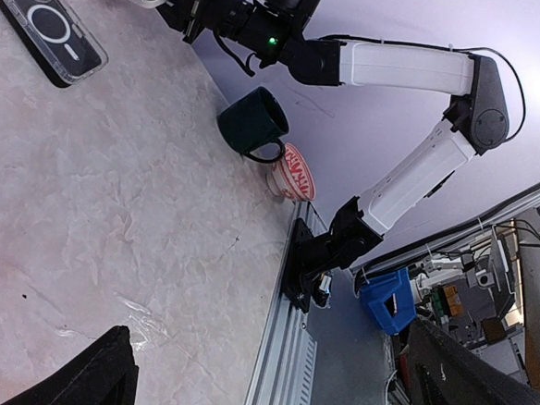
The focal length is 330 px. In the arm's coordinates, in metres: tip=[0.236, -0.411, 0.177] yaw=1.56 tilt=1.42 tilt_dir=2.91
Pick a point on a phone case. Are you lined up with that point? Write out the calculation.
Phone case: pixel (65, 49)
Where the gripper would land if lowered straight down: (56, 374)
Error right in the picture ≈ -0.137 m, after correcting for the viewing angle (in raw pixels, the point is right of the landing spot)
Error up in the picture ≈ 0.249 m
Picture right, in the arm's axes = (cos(yaw), sin(yaw)) = (cos(1.56), sin(1.56)) = (0.011, 1.000)
Picture up, in the arm's axes = (-sin(yaw), cos(yaw)) = (-1.000, 0.011)
Move = error right · picture right + error up · picture up = -0.137 · (0.011, 1.000) + 0.249 · (-1.000, 0.011) = (-0.251, -0.134) m
Target = tip + move = (0.236, -0.411) + (-0.251, -0.134) = (-0.015, -0.545) m
Length of the move = √((-0.251)² + (-0.134)²) = 0.285 m
Lined up (within 0.02 m)? 0.285 ≥ 0.02, so no
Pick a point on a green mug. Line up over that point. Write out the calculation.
Green mug: pixel (253, 122)
Where the gripper would land if lowered straight down: (56, 374)
Error right in the picture ≈ 0.119 m
Error up in the picture ≈ 0.399 m
Picture right, in the arm's axes = (cos(yaw), sin(yaw)) = (cos(1.56), sin(1.56)) = (0.011, 1.000)
Picture up, in the arm's axes = (-sin(yaw), cos(yaw)) = (-1.000, 0.011)
Move = error right · picture right + error up · picture up = 0.119 · (0.011, 1.000) + 0.399 · (-1.000, 0.011) = (-0.398, 0.123) m
Target = tip + move = (0.236, -0.411) + (-0.398, 0.123) = (-0.162, -0.288) m
Length of the move = √((-0.398)² + 0.123²) = 0.417 m
Lined up before moving (within 0.02 m)? 0.417 ≥ 0.02, so no
